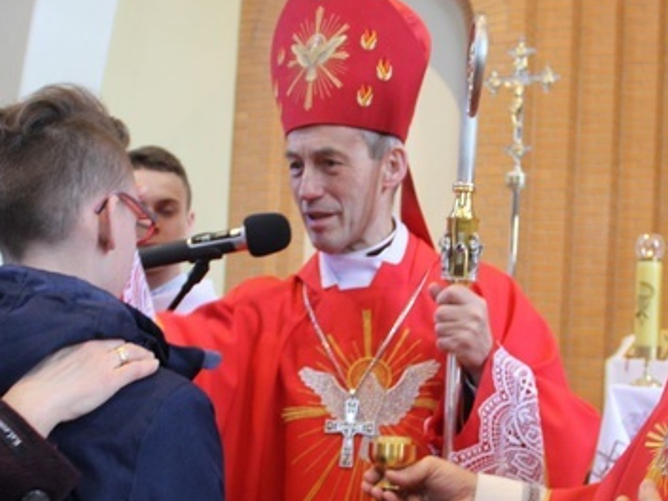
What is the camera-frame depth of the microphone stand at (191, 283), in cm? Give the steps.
Edge pixels: (205, 256), (176, 310)
True size across the view ≈ 12.8 cm
Size in pixels = √((205 − 176)² + (310 − 256)²) = 61 px
Focal length ≈ 1250 px
Depth = focal length × true size / size in pixels = 1250 × 12.8 / 61 = 262.3 cm
